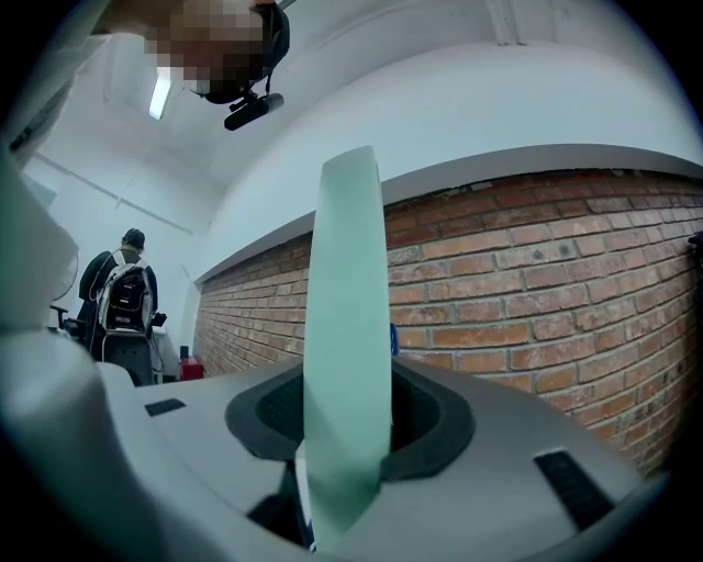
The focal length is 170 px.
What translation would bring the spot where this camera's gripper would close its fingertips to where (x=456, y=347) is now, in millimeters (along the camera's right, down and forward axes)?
(248, 107, 225)

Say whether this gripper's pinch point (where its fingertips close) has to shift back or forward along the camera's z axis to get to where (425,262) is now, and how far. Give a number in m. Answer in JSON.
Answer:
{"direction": "forward", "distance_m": 0.322}

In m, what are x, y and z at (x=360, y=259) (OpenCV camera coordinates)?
(0.005, -0.011, 0.095)

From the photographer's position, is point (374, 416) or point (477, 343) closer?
point (374, 416)

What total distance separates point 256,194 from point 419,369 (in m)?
1.247

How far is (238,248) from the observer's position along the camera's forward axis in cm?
84.5

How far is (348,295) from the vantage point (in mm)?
91

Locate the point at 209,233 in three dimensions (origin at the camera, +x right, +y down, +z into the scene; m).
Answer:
(-1.848, -0.581, 1.730)

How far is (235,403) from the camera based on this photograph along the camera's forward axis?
4.7 cm

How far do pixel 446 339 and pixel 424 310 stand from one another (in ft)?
0.294

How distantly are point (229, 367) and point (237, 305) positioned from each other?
412mm

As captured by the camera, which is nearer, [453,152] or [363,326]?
[363,326]

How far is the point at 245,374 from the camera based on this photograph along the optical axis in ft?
0.226

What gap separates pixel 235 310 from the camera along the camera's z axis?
98.0 cm

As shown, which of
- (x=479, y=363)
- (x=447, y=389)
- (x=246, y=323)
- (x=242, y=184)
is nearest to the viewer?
(x=447, y=389)

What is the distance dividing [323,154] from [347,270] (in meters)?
0.743

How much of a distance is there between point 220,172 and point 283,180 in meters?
2.294

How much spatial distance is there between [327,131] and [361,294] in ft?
3.184

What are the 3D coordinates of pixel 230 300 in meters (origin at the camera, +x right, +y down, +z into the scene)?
(-0.916, 0.167, 1.085)

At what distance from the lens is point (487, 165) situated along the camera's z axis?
304 millimetres

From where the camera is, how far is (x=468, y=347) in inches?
12.47

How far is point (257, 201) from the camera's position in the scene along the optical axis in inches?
34.92

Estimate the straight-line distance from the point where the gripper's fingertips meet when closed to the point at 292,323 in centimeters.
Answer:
59.1

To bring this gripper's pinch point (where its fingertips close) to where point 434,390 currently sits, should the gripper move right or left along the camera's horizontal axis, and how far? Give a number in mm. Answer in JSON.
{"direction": "right", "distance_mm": 43}

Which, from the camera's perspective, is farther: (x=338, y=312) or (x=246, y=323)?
(x=246, y=323)

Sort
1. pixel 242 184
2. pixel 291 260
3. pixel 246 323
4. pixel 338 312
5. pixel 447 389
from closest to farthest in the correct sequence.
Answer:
pixel 447 389
pixel 338 312
pixel 291 260
pixel 246 323
pixel 242 184

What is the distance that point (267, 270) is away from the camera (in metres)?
0.869
